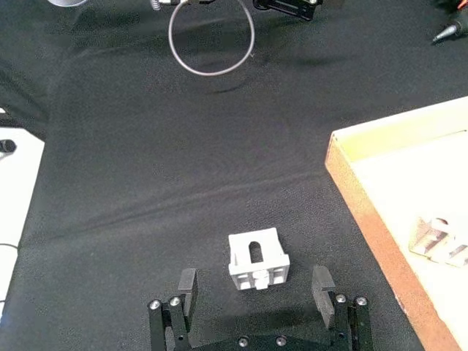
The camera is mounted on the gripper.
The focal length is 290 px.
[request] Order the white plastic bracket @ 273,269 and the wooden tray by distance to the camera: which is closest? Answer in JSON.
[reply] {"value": "white plastic bracket"}
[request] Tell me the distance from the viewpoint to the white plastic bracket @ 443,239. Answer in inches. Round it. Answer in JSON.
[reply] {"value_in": 7}
